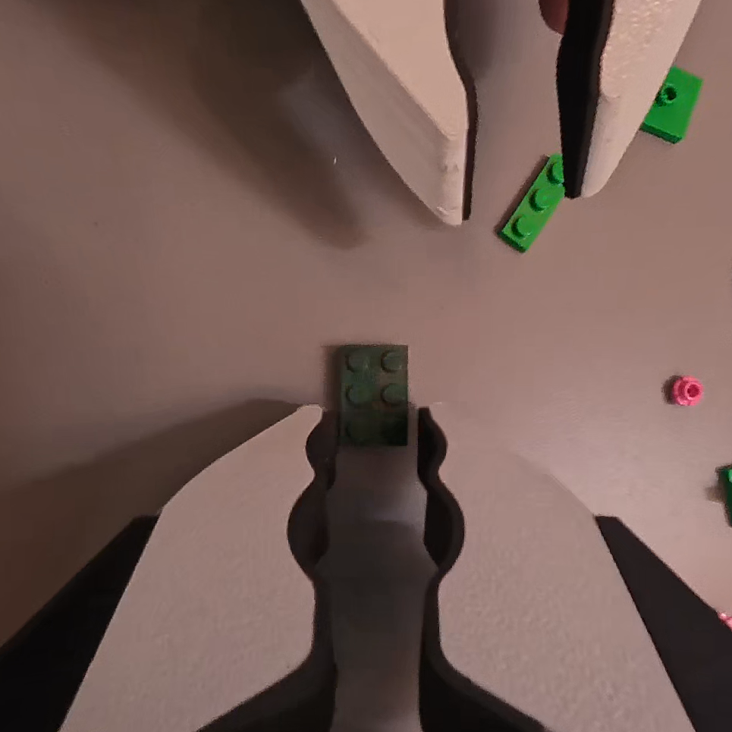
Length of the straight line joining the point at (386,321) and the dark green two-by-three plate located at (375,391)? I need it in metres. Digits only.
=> 0.018
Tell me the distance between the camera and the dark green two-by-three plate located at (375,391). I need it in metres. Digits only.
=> 0.146
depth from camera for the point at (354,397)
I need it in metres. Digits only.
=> 0.144
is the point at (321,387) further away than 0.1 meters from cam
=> Yep.
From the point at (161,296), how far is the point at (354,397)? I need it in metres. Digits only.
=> 0.051
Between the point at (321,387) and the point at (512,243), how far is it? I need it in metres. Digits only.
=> 0.059
